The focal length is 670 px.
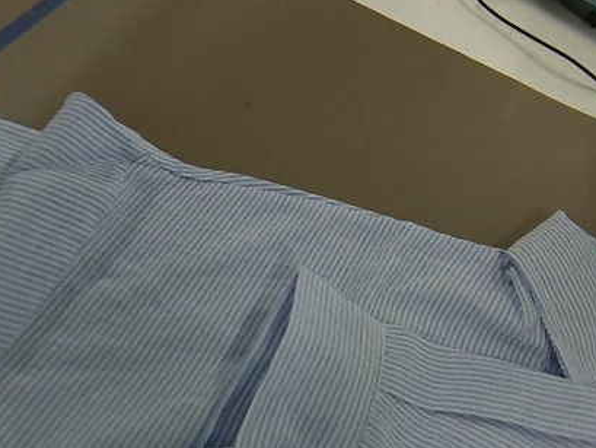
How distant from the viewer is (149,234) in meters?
0.28

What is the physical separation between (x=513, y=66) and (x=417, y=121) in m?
0.27

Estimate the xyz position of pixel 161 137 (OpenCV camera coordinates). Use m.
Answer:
(-0.066, -0.041, 0.320)

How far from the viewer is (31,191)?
0.26 m

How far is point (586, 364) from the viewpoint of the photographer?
11.53 inches

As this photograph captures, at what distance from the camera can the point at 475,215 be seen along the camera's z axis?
336 millimetres

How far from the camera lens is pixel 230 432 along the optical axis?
241 millimetres

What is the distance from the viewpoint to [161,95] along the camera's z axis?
0.34 meters

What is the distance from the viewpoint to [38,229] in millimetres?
263

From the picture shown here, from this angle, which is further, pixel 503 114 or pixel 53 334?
pixel 503 114

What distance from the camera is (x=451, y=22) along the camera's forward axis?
604mm

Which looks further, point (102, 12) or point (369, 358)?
point (102, 12)

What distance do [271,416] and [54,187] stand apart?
126 mm

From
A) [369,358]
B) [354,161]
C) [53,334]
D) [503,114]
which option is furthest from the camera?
[503,114]

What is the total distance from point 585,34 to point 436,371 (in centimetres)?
47.6

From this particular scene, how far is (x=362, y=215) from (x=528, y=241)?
0.08 m

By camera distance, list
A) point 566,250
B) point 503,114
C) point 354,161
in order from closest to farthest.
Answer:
point 566,250 → point 354,161 → point 503,114

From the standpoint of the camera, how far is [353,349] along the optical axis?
26.9cm

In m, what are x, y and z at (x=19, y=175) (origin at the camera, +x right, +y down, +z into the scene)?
(-0.110, -0.019, 0.263)

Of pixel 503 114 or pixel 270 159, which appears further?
pixel 503 114

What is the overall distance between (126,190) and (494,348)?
171mm

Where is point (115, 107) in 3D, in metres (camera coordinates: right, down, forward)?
(-0.088, -0.057, 0.325)

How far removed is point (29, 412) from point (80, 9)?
22.2 centimetres
